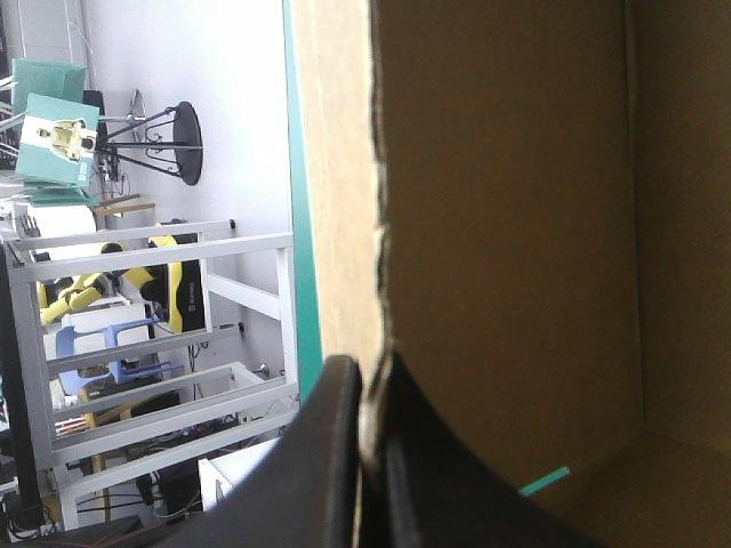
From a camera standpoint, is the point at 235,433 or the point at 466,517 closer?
the point at 466,517

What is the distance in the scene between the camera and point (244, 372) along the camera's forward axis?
2.843 m

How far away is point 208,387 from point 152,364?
597 millimetres

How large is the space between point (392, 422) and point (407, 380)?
15mm

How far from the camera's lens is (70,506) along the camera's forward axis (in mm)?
1853

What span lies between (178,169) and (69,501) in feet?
7.500

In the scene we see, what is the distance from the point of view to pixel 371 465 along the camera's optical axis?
3.44 inches

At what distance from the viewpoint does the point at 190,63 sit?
3.318m

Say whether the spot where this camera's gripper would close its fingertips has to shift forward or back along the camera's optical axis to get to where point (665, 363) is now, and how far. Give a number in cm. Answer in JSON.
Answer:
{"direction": "forward", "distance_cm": 9.6}

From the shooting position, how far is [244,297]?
269.8 cm

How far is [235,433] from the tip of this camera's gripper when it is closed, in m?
2.236

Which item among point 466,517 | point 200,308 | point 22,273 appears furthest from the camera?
point 200,308

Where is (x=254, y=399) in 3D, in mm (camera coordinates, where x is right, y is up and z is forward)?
(-414, -594, 2197)

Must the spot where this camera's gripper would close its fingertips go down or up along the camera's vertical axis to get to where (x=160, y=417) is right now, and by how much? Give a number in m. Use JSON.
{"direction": "down", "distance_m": 0.584}

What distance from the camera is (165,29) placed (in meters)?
3.601

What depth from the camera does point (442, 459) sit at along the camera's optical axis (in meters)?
0.077

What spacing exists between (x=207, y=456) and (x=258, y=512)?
2368 mm

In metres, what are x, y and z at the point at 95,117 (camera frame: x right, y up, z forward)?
(-1.483, 0.723, 3.186)

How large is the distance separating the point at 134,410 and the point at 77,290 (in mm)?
761

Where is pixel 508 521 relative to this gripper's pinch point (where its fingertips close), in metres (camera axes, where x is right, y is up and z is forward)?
(0.015, 0.001, -0.058)

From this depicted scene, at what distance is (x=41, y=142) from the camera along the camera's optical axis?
120.00 inches

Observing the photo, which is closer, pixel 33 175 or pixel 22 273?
pixel 22 273

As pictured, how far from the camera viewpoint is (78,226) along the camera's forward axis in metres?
3.573

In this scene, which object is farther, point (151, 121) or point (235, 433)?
point (151, 121)

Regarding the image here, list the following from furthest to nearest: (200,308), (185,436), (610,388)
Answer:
1. (200,308)
2. (185,436)
3. (610,388)

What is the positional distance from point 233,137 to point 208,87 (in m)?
0.417

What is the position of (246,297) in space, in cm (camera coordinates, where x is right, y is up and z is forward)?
(-54.5, -24.5, 268.4)
